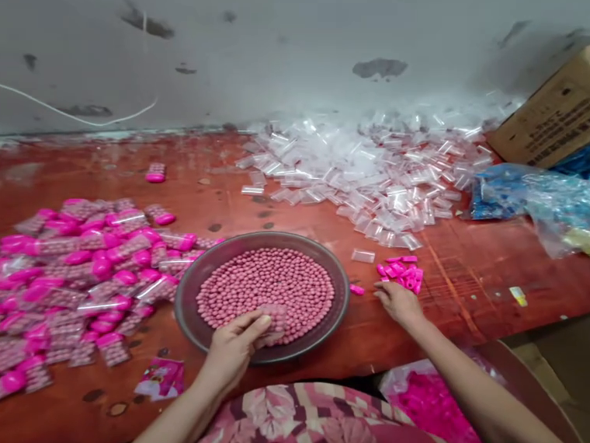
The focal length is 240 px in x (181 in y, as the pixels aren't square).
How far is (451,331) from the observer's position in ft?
1.595

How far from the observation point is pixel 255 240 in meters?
0.535

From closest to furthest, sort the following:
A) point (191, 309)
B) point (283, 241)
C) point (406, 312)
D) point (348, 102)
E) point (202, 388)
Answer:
point (202, 388)
point (406, 312)
point (191, 309)
point (283, 241)
point (348, 102)

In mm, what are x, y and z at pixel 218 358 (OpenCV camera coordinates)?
(-90, 218, 294)

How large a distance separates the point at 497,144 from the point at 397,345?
90.7 centimetres

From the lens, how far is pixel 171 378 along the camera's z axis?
1.515 ft

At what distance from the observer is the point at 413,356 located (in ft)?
1.511

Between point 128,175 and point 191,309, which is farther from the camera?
point 128,175

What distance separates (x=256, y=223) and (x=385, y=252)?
1.108 ft

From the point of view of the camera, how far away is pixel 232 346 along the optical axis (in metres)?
0.303

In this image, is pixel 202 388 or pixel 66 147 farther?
pixel 66 147

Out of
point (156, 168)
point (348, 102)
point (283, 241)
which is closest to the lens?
point (283, 241)

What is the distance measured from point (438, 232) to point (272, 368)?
0.571 meters

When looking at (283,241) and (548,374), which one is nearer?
(283,241)

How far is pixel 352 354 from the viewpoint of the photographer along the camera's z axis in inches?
18.41

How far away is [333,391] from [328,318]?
0.160 meters

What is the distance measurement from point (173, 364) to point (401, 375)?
0.487 m

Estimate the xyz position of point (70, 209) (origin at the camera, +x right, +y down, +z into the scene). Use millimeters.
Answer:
(-481, -32, 614)

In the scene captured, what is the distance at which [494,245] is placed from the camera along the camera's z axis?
58.9cm

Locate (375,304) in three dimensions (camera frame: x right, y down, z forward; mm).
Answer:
(182, 250, 512)

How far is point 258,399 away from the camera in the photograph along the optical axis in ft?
0.960

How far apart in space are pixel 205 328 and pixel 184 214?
0.362 meters

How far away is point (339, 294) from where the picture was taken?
449mm
